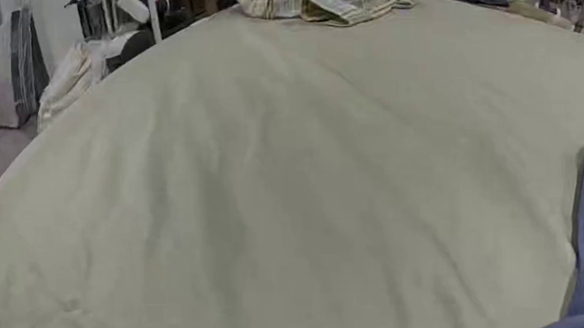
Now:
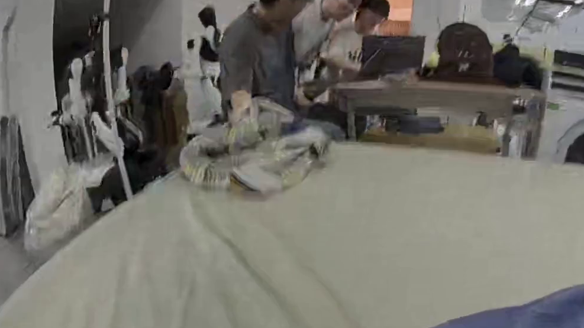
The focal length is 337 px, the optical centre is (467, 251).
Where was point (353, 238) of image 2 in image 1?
[471, 70]
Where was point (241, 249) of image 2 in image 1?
[332, 66]
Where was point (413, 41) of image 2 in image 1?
out of view
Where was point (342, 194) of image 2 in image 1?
[440, 32]
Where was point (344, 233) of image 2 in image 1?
[457, 65]
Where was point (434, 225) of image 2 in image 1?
[554, 76]
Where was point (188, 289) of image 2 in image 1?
[265, 103]
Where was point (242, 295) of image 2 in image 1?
[346, 108]
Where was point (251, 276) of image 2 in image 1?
[354, 91]
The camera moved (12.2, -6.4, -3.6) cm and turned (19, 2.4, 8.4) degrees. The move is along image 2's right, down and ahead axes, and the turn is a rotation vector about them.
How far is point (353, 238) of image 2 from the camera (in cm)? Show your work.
In image 1: (471, 70)
Lens distortion: too large to triangulate
Depth by eye ≈ 44.4 cm
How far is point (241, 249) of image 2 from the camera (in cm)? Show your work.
In image 1: (332, 66)
Lens distortion: too large to triangulate
Depth by eye ≈ 38.9 cm
